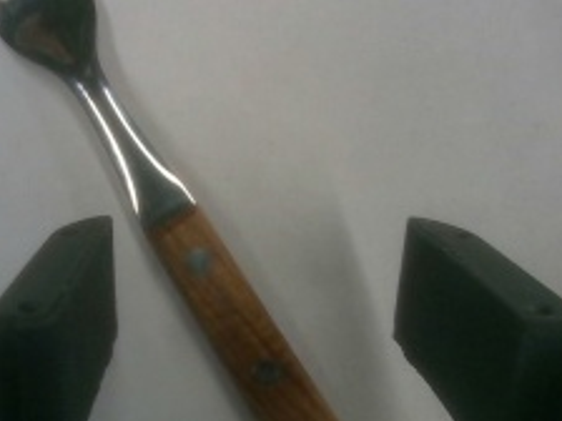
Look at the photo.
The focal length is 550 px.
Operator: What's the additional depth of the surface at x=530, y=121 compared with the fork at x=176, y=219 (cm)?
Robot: 2.6 centimeters
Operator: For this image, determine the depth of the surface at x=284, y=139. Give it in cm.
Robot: 12.8 centimeters
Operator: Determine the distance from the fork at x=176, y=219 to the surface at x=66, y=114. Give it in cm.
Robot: 3.8 centimeters
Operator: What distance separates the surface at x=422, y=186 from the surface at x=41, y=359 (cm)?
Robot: 9.6 centimeters
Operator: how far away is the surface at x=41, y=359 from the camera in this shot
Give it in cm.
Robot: 6.1 centimeters
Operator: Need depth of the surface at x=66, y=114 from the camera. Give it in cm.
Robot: 12.1 centimeters
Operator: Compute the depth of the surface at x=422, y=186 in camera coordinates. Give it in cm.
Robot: 13.2 centimeters
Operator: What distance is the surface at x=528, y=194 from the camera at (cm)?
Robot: 13.6 centimeters
